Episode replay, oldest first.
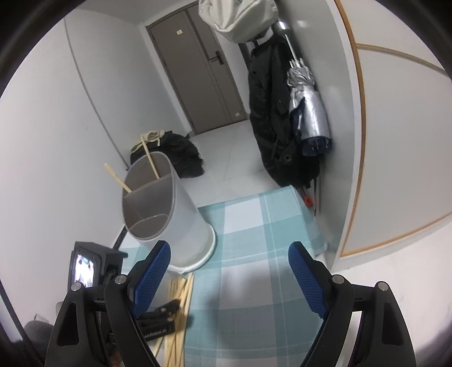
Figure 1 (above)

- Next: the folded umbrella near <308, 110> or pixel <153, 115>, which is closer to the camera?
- the folded umbrella near <308, 110>
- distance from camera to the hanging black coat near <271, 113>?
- about 38.5 cm
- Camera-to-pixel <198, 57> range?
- about 176.9 cm
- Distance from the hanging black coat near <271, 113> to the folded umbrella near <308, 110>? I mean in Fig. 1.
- about 10.3 cm
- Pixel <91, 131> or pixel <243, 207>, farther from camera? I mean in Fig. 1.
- pixel <91, 131>
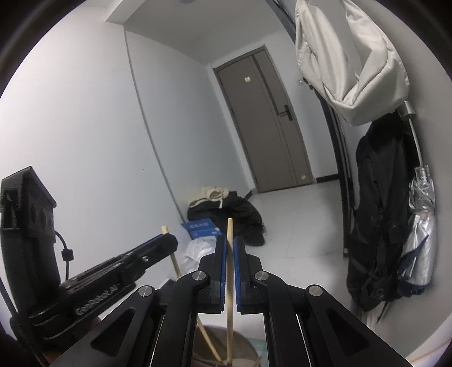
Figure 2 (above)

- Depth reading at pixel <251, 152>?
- about 241.4 cm
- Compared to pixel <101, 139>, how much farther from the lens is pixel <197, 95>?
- about 97.6 cm
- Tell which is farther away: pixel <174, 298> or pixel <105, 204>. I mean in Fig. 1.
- pixel <105, 204>
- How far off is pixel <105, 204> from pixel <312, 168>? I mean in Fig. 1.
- about 125.5 cm
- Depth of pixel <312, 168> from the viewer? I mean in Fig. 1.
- about 44.5 cm
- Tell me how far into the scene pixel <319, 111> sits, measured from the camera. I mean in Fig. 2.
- about 176.6 cm
